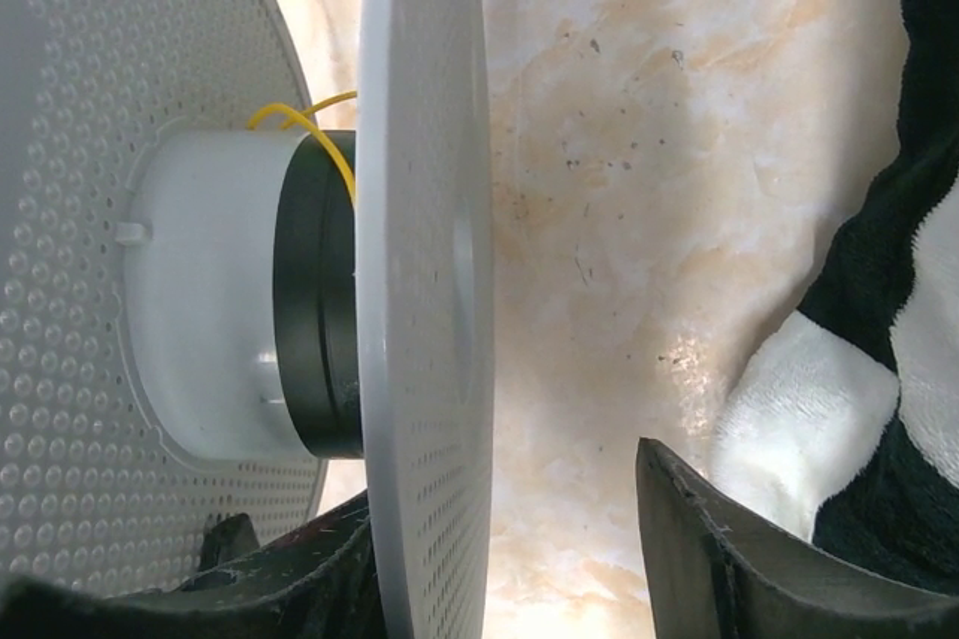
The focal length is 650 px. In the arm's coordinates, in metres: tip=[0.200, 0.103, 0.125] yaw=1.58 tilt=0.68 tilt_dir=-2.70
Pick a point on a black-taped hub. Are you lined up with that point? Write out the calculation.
Black-taped hub: at (314, 239)
Where the gripper would land if it went straight down: (642, 344)
Error right in the picture ≈ -0.037 m
Error up in the picture ≈ 0.048 m
Picture right, in the arm's axes = (cos(yaw), sin(yaw)) = (cos(1.58), sin(1.58)) = (-0.009, 1.000)
Picture up, in the arm's axes = (-sin(yaw), cos(yaw)) = (-1.000, -0.009)
Move = error right * picture right + error up * picture up = -0.037 * (-0.009, 1.000) + 0.048 * (-1.000, -0.009) = (-0.048, -0.037) m
Target = tip + move = (0.200, 0.103) + (-0.048, -0.037) = (0.152, 0.066) m
Length of the move = sqrt((-0.048)^2 + (-0.037)^2) = 0.061 m
Lined up (within 0.02 m)? 0.061 >= 0.02, so no
